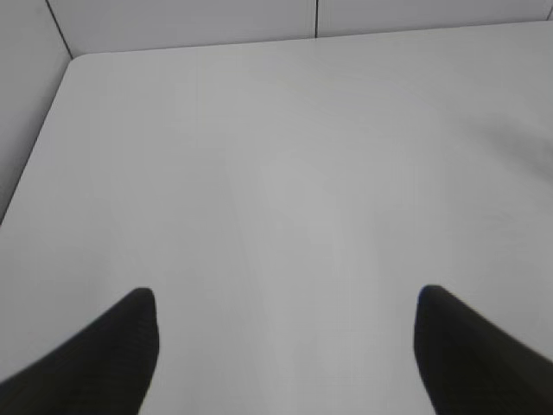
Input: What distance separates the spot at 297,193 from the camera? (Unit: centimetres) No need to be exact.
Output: About 47 cm.
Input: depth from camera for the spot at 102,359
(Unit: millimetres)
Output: About 88 mm.
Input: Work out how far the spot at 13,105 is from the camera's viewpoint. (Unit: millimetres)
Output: About 529 mm.
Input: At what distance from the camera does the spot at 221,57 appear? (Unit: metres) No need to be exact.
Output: About 0.67 m.
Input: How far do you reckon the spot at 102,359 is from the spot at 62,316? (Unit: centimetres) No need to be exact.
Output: About 34 cm.
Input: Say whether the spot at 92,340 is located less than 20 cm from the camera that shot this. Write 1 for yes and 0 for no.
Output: 1
